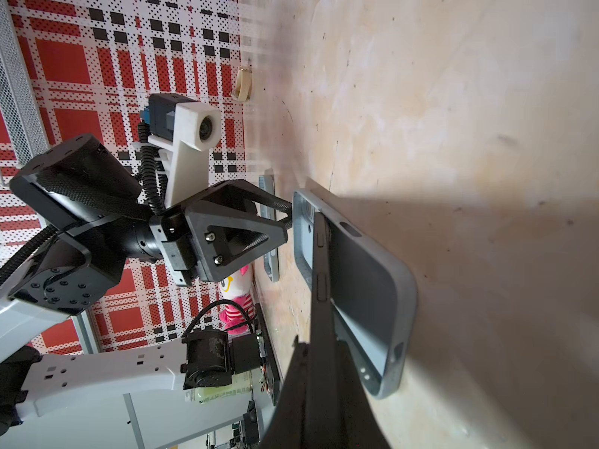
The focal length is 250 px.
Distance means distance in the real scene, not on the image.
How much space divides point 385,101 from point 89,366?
52.0 centimetres

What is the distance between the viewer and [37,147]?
53.3 centimetres

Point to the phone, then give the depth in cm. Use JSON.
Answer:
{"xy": [321, 272], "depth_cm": 10.4}

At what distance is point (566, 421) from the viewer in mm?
58

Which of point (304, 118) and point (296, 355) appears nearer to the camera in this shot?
point (296, 355)

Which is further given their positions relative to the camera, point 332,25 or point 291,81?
point 291,81

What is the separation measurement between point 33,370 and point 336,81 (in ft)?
1.737

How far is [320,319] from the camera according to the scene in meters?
0.082

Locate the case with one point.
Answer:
(369, 291)

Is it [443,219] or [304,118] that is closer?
[443,219]

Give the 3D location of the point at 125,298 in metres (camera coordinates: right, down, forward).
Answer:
(-0.470, 0.189, 0.739)

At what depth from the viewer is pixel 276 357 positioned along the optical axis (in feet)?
1.506

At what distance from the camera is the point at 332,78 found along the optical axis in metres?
0.160

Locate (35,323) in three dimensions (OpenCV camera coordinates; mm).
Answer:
(-269, 95, 288)

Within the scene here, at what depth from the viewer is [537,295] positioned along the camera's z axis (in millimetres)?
61

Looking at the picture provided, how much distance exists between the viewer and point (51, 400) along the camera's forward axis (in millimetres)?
377

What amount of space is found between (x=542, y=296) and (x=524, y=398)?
0.099ft

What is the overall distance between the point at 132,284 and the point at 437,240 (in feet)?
2.711

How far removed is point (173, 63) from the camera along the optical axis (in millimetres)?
596
